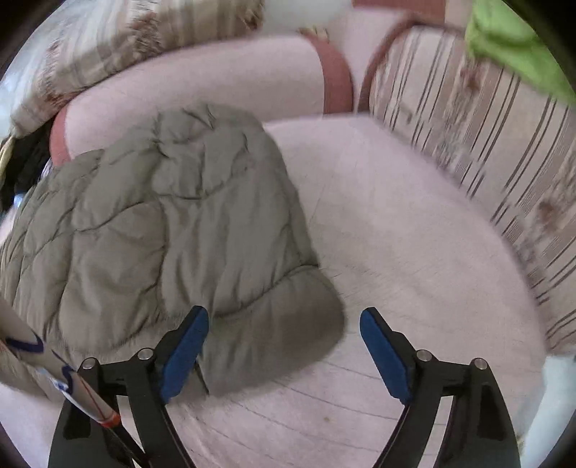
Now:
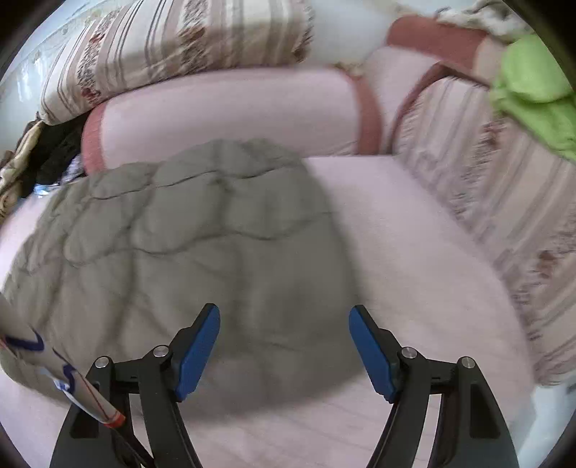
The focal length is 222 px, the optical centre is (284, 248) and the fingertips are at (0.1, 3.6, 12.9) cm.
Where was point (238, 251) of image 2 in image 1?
[162, 215]
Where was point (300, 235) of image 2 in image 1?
[230, 188]
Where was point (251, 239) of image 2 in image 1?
[177, 200]
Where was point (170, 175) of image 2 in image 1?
[113, 154]
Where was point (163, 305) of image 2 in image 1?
[87, 280]
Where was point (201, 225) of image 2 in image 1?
[129, 194]
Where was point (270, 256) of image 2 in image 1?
[195, 215]
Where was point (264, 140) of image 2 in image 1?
[208, 103]
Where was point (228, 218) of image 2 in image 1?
[156, 183]
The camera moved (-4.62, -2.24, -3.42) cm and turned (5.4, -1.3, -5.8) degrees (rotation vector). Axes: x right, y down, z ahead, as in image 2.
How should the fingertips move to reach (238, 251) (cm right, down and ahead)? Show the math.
Match in image 1: (162, 215)
Lens distortion: too large to triangulate
Depth ~ 17.6 cm
Right of the camera = (x - centre x) * depth / focal length = (238 - 284) * 17.6 / 222 = -3.6 cm
Down from the camera = (y - centre y) * depth / focal length = (251 - 248) * 17.6 / 222 = 0.2 cm
From the fingertips = (right, down, depth) - fingertips = (-3.6, 0.2, 17.6) - (0.1, 3.6, 12.9) = (-3.7, -3.4, 4.7) cm
Would the fingertips close on that exact spot? no
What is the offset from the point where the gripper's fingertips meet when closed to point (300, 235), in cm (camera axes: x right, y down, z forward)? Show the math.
Match in image 1: (230, 188)
Lens distortion: small
Without the rotation = (230, 188) rotated by (-5.4, 1.3, 5.8) degrees = (242, 205)
Disparity in x = 242 - 300 = -58 px
Pixels from centre = 242 - 284 = -42 px
Depth = (focal length * move right - pixels from centre * move ahead) / disparity = (222 * (-4.62) - (-42) * (-3.42)) / (-58) = (-1025.64 - 143.64) / (-58) = -1169.28 / (-58) = 20.2 cm
Right of the camera = (x - centre x) * depth / focal length = (300 - 284) * 20.2 / 222 = 1.5 cm
Down from the camera = (y - centre y) * depth / focal length = (235 - 248) * 20.2 / 222 = -1.2 cm
From the fingertips = (right, down, depth) - fingertips = (1.5, -1.2, 20.2) - (0.1, 3.6, 12.9) = (1.4, -4.8, 7.3) cm
Would the fingertips close on that exact spot? no
